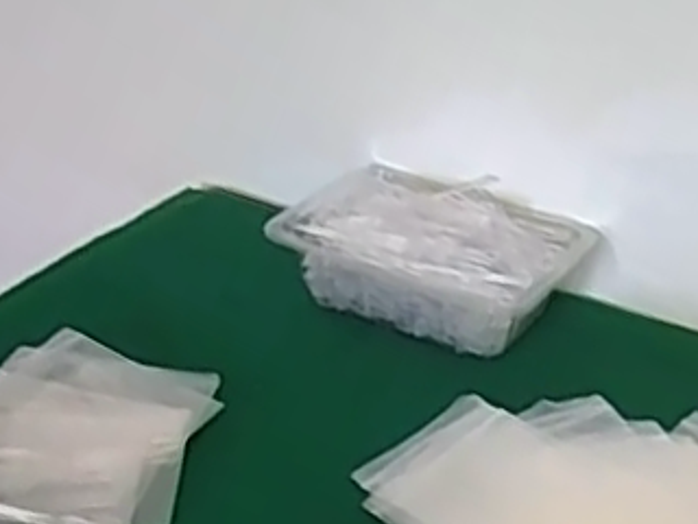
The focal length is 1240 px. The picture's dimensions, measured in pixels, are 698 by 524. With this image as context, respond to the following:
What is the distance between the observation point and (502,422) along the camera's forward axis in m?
0.61

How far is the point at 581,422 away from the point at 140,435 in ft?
0.74

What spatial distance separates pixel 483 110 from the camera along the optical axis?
0.84 meters

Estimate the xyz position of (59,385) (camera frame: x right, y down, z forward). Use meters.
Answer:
(-0.155, 0.067, 0.680)

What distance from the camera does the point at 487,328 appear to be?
0.71 m

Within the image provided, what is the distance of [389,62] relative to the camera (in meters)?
0.98

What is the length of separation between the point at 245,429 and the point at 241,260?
184mm

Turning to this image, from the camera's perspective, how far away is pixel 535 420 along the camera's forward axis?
2.016 ft

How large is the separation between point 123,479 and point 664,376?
29.8 centimetres

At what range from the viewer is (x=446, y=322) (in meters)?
0.73

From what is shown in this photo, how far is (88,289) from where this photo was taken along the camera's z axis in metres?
0.79

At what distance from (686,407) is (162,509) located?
282 millimetres

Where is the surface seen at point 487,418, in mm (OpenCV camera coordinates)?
(70, 78, 611)

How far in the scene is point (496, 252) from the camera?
0.74 meters

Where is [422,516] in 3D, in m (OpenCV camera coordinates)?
(0.034, 0.119, 0.569)

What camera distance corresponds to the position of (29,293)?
784 mm
